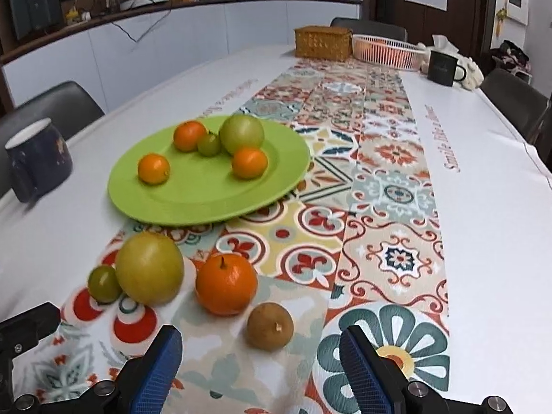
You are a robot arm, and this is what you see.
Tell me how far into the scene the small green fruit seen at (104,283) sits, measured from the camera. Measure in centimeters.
Roughly 19.2 cm from the viewpoint.
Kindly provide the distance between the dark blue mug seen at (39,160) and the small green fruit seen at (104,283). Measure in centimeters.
Estimated: 24.4 cm.
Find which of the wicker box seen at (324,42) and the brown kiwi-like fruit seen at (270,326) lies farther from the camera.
The wicker box sits farther back.
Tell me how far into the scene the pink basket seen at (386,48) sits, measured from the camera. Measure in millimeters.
Looks like 667 mm.
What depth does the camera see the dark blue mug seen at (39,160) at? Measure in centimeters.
Around 29.0 cm.
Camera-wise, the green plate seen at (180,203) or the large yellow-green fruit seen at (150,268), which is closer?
The large yellow-green fruit, by the look of it.
